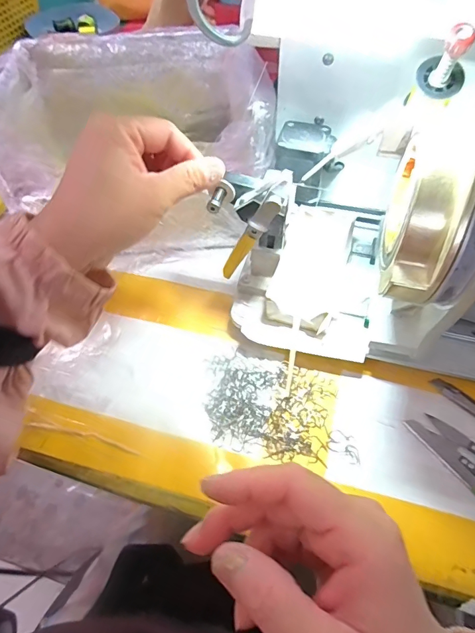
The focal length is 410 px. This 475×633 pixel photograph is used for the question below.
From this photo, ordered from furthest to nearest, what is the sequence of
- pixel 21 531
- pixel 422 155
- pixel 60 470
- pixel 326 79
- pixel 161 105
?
pixel 21 531
pixel 161 105
pixel 326 79
pixel 60 470
pixel 422 155

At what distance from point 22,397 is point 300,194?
27.5 cm

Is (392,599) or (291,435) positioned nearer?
(392,599)

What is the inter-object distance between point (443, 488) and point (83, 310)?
274 millimetres

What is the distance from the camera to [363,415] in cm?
31.7

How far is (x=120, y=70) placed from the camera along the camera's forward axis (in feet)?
1.361

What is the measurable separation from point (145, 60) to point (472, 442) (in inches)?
17.99

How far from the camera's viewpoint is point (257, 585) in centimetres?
14.9

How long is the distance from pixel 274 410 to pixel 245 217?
15.0cm

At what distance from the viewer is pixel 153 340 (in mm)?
361

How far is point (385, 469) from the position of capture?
29.7cm

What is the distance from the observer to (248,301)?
14.10 inches

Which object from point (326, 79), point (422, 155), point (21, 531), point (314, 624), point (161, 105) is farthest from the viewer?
point (21, 531)

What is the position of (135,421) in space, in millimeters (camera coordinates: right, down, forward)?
(-81, 84, 324)

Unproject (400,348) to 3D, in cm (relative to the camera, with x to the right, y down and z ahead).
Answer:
(12.3, 2.4, 30.7)

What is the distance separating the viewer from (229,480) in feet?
0.551

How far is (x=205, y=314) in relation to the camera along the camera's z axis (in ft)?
1.236

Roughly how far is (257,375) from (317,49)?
0.879 feet

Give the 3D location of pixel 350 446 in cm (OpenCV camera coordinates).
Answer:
(8.4, 9.7, 30.3)

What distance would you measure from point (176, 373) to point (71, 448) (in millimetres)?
98

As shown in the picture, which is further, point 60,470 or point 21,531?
point 21,531

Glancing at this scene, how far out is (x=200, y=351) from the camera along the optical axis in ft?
1.163

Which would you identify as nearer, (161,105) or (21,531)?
(161,105)
